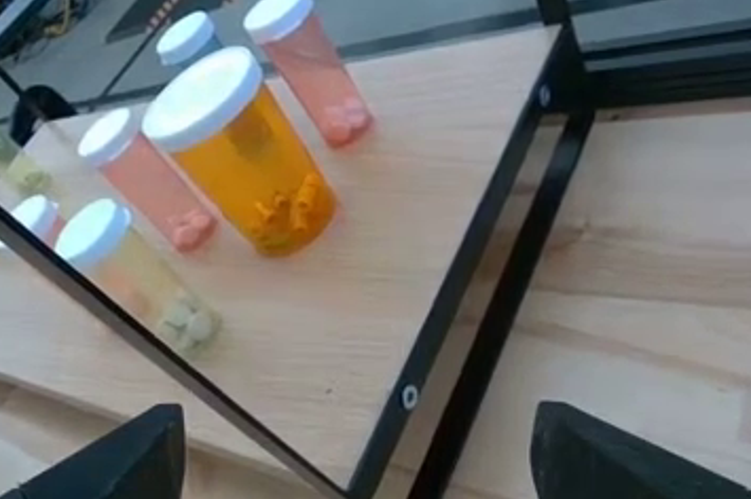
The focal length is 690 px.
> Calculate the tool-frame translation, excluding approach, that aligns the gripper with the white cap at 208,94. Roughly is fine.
left by 4 centimeters, up by 4 centimeters
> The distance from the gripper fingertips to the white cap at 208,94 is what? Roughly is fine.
15 centimeters
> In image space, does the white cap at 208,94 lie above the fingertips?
yes
